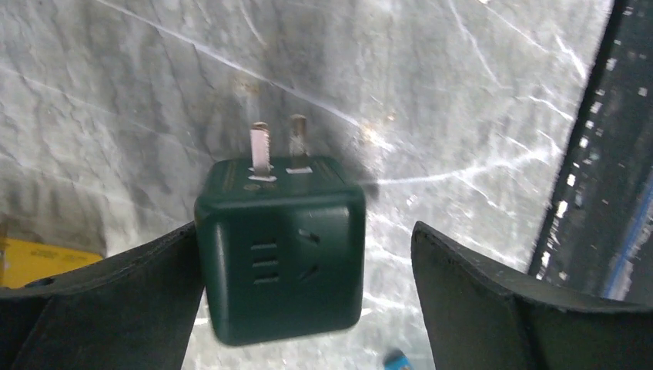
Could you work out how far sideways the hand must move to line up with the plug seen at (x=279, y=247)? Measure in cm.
0.9 centimetres left
